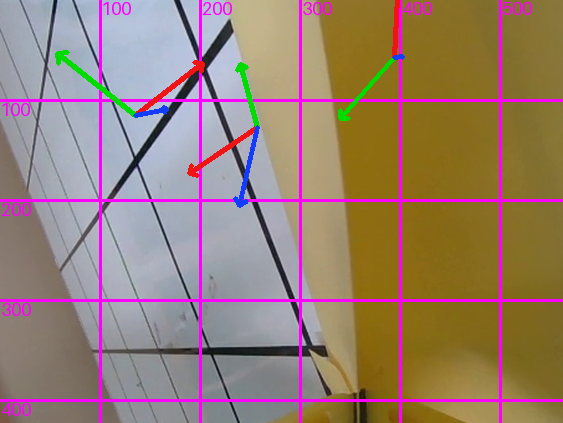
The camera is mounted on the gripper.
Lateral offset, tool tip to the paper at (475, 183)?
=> Looks like 21 millimetres to the right.
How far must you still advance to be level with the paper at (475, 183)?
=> Roughly 20 millimetres ahead of the tips.
